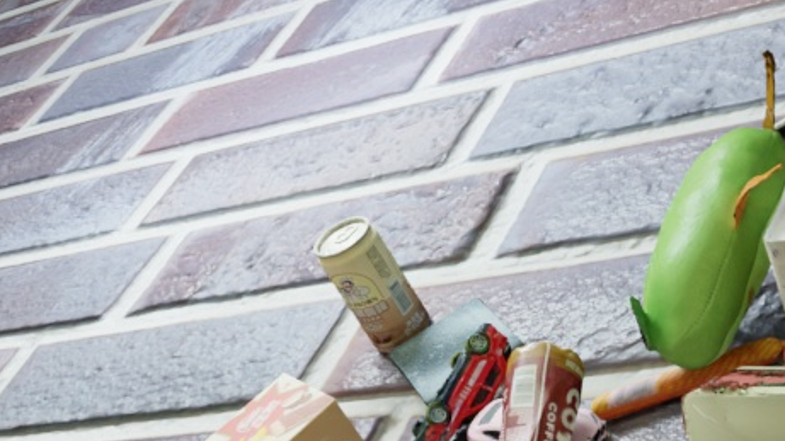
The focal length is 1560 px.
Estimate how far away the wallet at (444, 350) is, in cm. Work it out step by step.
Opposite edges: (406, 379), (499, 317)
Physical span ≈ 9.6 cm
Apparent span = √((499 − 406)² + (379 − 317)²) = 112 px
Depth = focal length × physical span ÷ apparent span = 1560 × 9.6 ÷ 112 = 133.7 cm
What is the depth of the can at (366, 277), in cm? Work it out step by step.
Opposite edges: (334, 226), (407, 340)
Physical span ≈ 12.1 cm
Apparent span = √((407 − 334)² + (340 − 226)²) = 135 px
Depth = focal length × physical span ÷ apparent span = 1560 × 12.1 ÷ 135 = 139.8 cm
